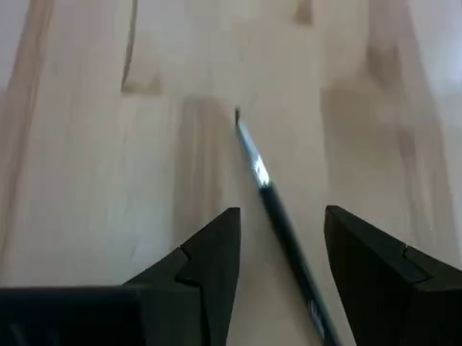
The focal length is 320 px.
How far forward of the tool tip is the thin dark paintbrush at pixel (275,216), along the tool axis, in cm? 2 cm
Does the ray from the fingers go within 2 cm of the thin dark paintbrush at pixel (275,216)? Yes
